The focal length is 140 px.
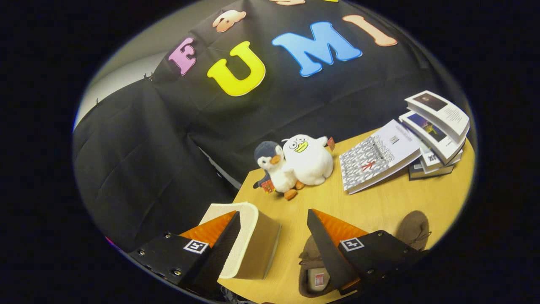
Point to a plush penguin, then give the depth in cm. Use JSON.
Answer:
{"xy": [274, 169], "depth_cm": 45.2}

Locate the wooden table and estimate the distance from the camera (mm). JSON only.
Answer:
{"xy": [379, 202], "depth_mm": 247}

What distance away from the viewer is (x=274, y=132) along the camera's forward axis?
0.74 m

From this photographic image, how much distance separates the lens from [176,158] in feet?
2.83

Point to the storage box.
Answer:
(252,240)

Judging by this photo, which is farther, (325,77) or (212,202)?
(212,202)

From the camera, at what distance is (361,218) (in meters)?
0.25

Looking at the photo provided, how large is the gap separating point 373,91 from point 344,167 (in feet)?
1.43

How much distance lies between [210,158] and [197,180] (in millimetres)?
261

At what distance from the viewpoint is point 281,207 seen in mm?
461

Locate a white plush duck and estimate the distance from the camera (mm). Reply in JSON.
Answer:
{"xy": [308, 160], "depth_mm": 404}

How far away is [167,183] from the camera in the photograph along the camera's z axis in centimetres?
76.0

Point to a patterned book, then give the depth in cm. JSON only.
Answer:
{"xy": [375, 158], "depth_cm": 29.0}

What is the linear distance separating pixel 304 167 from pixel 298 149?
6.7cm

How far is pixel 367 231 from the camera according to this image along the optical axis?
0.22 metres

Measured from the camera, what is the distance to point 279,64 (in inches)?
19.63

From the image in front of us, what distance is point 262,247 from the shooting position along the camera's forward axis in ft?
0.93

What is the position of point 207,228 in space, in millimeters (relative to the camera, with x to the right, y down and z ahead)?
(-59, 72, 97)

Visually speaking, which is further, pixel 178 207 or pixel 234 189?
pixel 234 189

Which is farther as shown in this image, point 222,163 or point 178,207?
point 222,163

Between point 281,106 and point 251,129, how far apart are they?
9.47 inches

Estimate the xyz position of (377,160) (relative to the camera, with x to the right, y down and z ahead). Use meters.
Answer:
(0.262, 0.010, 0.279)
